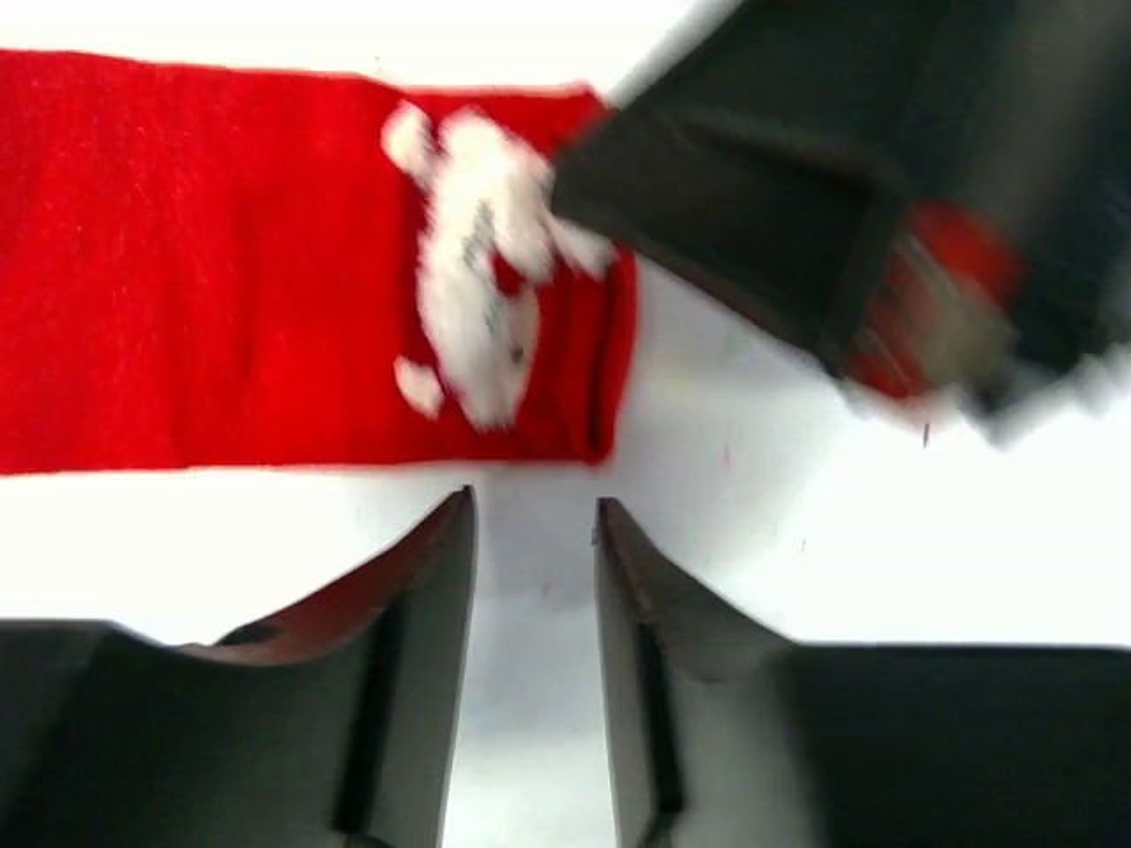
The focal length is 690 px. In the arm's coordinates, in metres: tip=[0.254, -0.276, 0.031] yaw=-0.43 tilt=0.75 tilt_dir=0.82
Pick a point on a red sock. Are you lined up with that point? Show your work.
Red sock: pixel (214, 228)
Where the gripper would land if lowered straight down: (514, 486)
Offset right in the image: about -0.061 m
Offset up in the image: about 0.058 m
Image right, in the arm's axes = (cos(yaw), sin(yaw)) = (cos(-0.43), sin(-0.43)) = (0.909, -0.417)
Image up, in the arm's axes = (-sin(yaw), cos(yaw)) = (0.417, 0.909)
Move = offset right * image right + offset up * image up = -0.061 * (0.909, -0.417) + 0.058 * (0.417, 0.909) = (-0.031, 0.078) m
Goal = tip + move = (0.254, -0.276) + (-0.031, 0.078) = (0.223, -0.198) m
Distance to move = sqrt((-0.031)^2 + 0.078^2) = 0.084 m
Lined up (within 0.02 m)? 0.084 >= 0.02, so no
